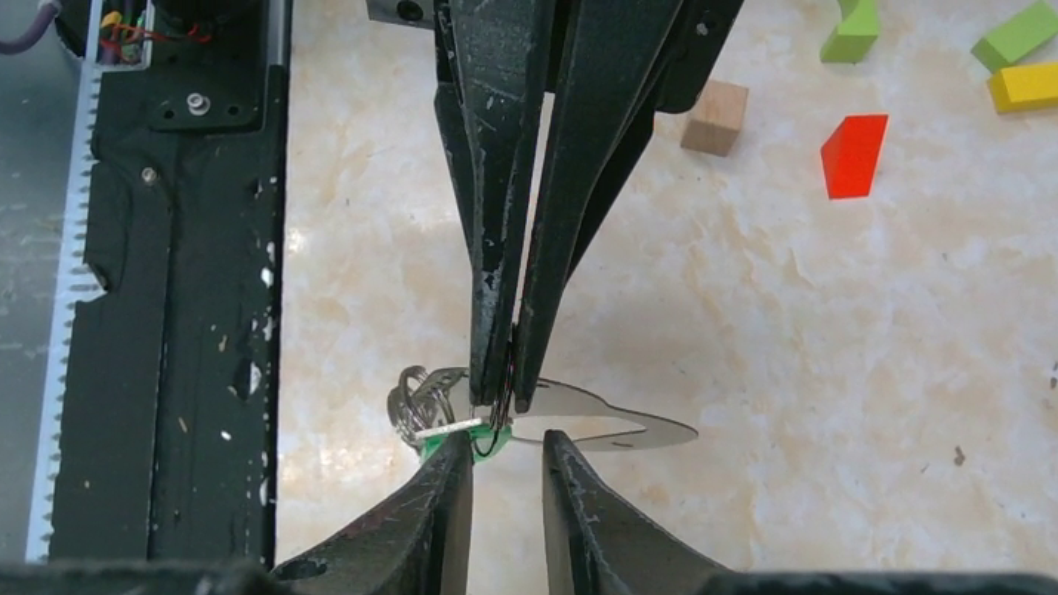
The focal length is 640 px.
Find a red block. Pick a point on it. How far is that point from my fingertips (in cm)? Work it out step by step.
Where the fingertips would meet: pixel (508, 448), depth ~ 14.9 cm
Red block: pixel (850, 151), depth ~ 37.5 cm
Forward = object depth - fingertip depth = 37.5 - 14.9 = 22.6 cm
Right of the fingertips ~ 19.5 cm
Down from the fingertips ~ -14.3 cm
Straight-line distance = sqrt(forward**2 + right**2 + down**2) = sqrt(22.6**2 + 19.5**2 + (-14.3)**2) = 33.1 cm
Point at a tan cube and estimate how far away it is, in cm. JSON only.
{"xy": [715, 119], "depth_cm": 37.1}
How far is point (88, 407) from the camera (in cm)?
35.7
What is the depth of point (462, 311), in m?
0.377
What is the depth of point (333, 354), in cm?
37.1
